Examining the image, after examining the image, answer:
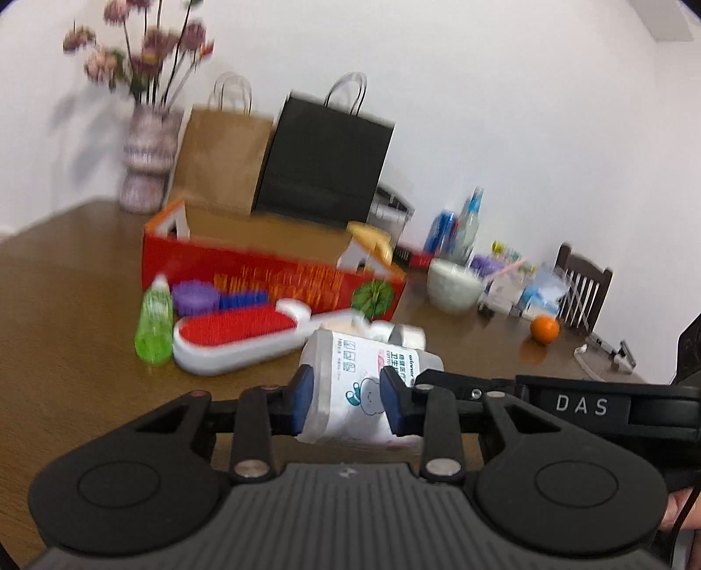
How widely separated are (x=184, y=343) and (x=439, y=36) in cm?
97.3

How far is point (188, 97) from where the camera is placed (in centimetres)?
62.4

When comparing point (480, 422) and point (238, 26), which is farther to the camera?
point (238, 26)

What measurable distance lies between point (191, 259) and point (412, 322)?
32.8 centimetres

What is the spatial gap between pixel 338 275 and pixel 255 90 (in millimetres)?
585

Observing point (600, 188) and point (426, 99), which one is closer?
point (426, 99)

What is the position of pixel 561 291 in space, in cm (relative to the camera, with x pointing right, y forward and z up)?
(56.4, 74.4, 0.2)

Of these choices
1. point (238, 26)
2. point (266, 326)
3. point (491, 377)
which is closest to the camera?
point (266, 326)

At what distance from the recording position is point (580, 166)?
3.183ft

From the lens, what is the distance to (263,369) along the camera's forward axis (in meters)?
0.281

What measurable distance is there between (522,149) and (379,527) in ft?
3.739

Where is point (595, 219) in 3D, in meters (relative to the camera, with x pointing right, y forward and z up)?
(1.057, 1.092, 0.317)

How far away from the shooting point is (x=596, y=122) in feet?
2.979

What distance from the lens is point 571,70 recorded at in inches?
31.55

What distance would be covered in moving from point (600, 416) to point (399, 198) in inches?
31.03

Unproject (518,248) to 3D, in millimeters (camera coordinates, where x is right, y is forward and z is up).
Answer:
(591, 1036, 156)

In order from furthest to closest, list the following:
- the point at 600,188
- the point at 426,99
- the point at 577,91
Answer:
the point at 600,188 > the point at 577,91 > the point at 426,99

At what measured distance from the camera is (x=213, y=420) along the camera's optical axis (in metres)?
0.089

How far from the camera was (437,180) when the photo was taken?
0.878 metres

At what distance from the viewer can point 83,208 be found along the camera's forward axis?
521 mm

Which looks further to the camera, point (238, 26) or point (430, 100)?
point (430, 100)

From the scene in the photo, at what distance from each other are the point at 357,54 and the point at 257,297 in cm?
71.6

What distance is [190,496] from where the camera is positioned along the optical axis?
4.6 cm
